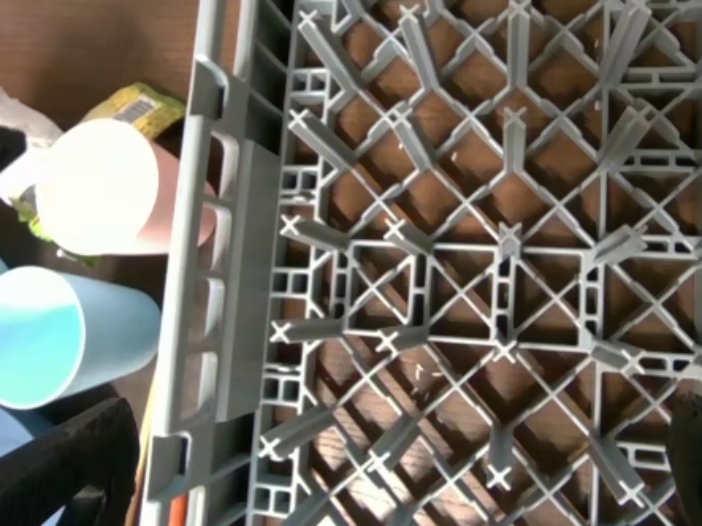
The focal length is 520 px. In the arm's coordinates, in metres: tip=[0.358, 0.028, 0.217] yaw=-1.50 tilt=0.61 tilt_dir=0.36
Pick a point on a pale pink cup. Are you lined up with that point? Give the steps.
Pale pink cup: pixel (111, 175)
Where the gripper would land if lowered straight down: (477, 365)
Offset right in the image ≈ -0.194 m
Offset up in the image ≈ 0.102 m
Image right, in the arm's axes = (cos(yaw), sin(yaw)) = (cos(-1.50), sin(-1.50)) = (0.071, -0.997)
Image up, in the arm's axes = (-sin(yaw), cos(yaw)) = (0.997, 0.071)
Move = offset right × image right + offset up × image up = -0.194 × (0.071, -0.997) + 0.102 × (0.997, 0.071) = (0.088, 0.201) m
New position = tip + move = (0.358, 0.028) + (0.088, 0.201) = (0.446, 0.229) m
Distance to move = √(0.088² + 0.201²) = 0.219 m
Lined up (within 0.02 m)? 0.219 ≥ 0.02, so no
